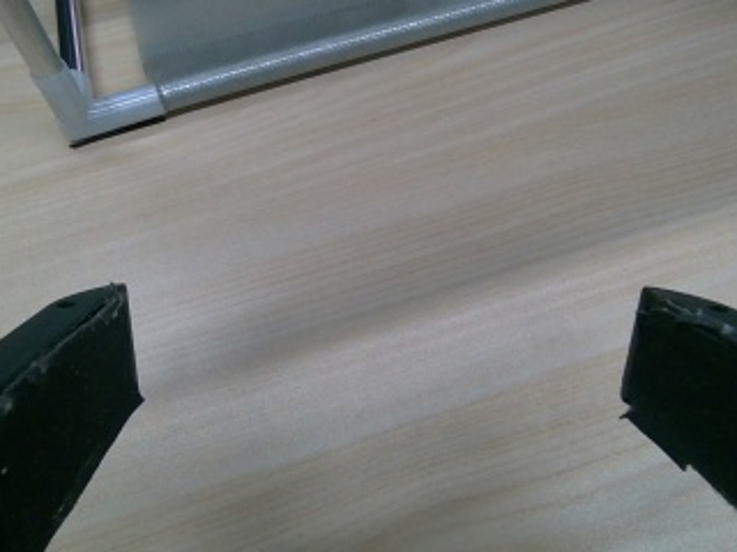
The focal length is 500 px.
the point at 482,265 z distance from camera = 0.147 meters.
the point at 606,341 ↔ the point at 192,463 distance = 0.111 meters.
the point at 606,341 z distance from camera = 0.136 meters.
the point at 263,233 depth (from camera) = 0.153 meters.
